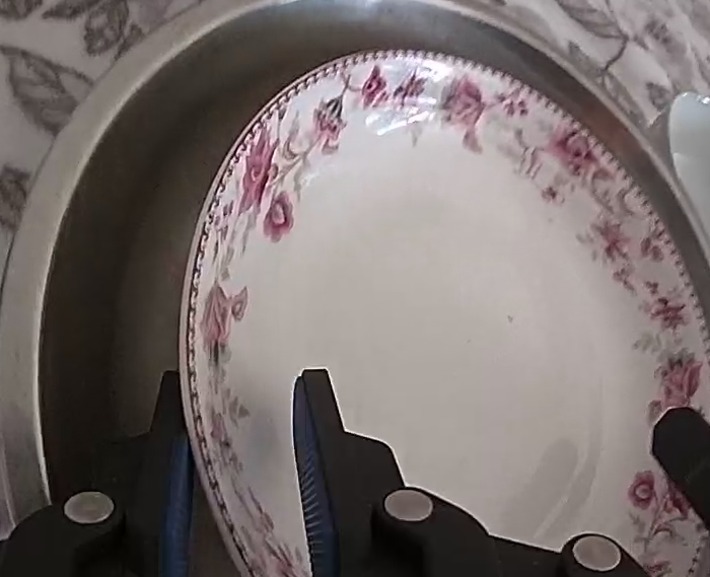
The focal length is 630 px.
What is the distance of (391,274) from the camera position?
174 millimetres

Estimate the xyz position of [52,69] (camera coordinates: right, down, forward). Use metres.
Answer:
(-0.098, -0.071, 0.177)

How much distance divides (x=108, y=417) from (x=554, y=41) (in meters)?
0.292

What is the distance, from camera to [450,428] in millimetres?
169

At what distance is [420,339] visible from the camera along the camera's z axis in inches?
6.79

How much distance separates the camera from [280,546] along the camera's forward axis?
0.126 metres

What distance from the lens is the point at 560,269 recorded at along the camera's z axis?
20.1 cm

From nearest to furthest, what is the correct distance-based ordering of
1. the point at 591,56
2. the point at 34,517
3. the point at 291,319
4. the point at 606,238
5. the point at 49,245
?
the point at 34,517 < the point at 49,245 < the point at 291,319 < the point at 606,238 < the point at 591,56

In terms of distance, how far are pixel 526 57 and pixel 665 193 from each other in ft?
0.234

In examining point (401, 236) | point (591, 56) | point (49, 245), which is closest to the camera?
point (49, 245)

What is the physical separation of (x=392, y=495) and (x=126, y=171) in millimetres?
87

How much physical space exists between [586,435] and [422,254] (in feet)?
0.265

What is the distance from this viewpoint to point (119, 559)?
0.230 feet

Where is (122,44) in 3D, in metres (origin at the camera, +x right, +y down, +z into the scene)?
(-0.078, -0.084, 0.191)

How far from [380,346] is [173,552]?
99 millimetres

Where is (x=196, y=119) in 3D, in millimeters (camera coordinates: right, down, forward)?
(-37, -40, 141)

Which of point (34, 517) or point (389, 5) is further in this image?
point (389, 5)

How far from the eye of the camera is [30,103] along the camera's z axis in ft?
0.559

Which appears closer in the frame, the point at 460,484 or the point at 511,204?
the point at 460,484

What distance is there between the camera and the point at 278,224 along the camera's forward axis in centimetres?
15.2

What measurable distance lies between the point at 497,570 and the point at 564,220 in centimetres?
15.4

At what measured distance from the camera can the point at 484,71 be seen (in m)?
0.177

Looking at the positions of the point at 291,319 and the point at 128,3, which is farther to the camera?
the point at 128,3
